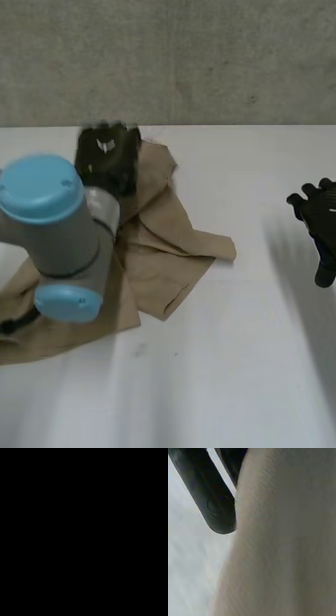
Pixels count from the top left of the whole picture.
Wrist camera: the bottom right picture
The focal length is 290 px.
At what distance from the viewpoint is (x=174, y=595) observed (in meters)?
0.56

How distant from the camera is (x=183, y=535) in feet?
1.85

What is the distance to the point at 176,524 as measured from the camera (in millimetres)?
565

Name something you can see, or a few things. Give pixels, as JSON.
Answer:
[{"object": "cloth", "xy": [306, 569]}]

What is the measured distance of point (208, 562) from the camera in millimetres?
569

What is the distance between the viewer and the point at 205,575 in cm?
56.8

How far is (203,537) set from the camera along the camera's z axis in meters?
0.57

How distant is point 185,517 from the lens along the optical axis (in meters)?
0.57

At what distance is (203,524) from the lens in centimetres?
56.9
